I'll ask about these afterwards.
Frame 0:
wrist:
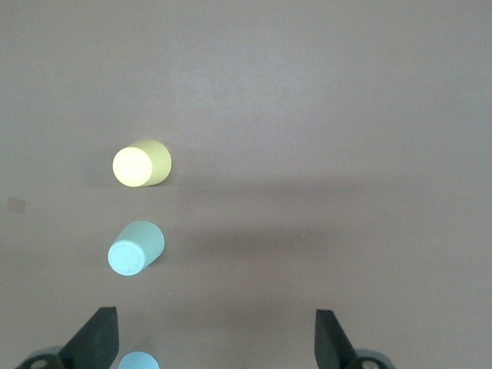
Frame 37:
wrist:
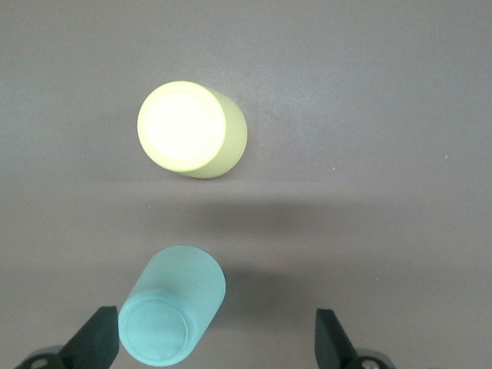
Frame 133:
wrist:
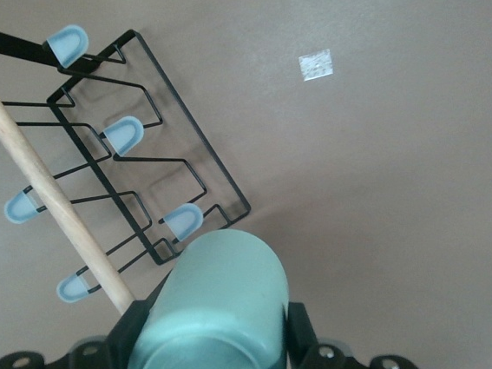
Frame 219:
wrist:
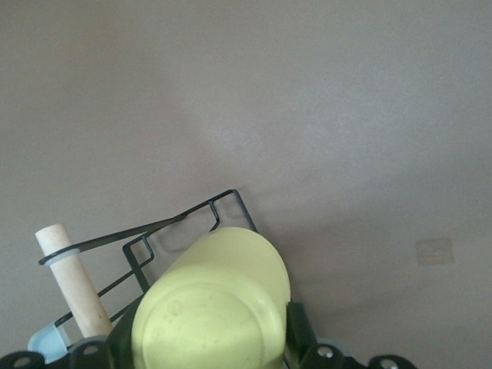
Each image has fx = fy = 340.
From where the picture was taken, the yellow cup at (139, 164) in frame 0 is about 0.473 m away.
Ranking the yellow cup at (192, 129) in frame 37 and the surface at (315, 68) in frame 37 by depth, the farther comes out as the surface at (315, 68) in frame 37.
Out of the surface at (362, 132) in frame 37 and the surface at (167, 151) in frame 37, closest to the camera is the surface at (167, 151) in frame 37.
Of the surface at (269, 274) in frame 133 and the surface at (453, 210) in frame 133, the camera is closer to the surface at (269, 274) in frame 133.
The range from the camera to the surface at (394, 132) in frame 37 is 0.284 m.
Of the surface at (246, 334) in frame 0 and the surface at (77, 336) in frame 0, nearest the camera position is the surface at (77, 336) in frame 0.
